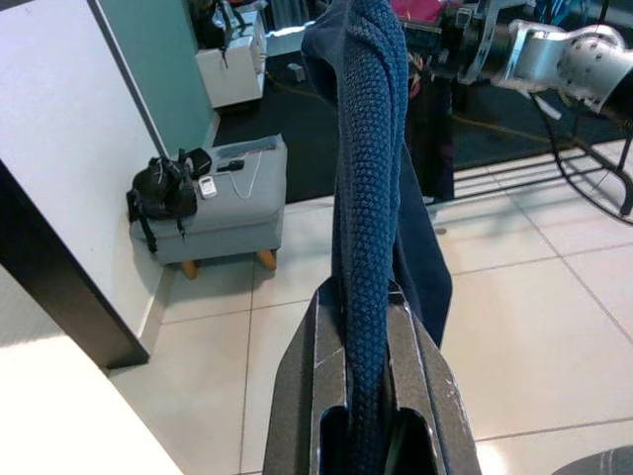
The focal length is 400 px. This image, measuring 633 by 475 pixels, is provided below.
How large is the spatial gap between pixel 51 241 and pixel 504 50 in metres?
1.024

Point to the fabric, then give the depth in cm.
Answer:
(368, 189), 7.7 cm

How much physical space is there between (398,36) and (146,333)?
1330 millimetres

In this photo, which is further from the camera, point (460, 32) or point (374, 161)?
point (460, 32)

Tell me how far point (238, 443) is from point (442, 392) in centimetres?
110.6

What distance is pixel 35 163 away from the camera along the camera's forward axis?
3.136ft

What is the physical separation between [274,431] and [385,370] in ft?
0.071

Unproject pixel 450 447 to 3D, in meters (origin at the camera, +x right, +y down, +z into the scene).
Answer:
(0.020, 0.032, 0.060)

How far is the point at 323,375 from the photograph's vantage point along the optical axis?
0.218 feet

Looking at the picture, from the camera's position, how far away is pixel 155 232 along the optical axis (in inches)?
48.32

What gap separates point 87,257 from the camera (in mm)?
1046

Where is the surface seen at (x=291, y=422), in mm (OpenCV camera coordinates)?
(-4, 29, 62)

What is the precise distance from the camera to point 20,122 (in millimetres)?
940

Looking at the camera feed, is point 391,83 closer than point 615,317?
Yes

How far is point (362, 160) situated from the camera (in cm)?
7.9

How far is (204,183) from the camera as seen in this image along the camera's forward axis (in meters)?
1.333

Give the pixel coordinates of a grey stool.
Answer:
(214, 208)

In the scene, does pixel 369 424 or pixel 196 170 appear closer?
pixel 369 424

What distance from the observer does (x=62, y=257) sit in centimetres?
98.3
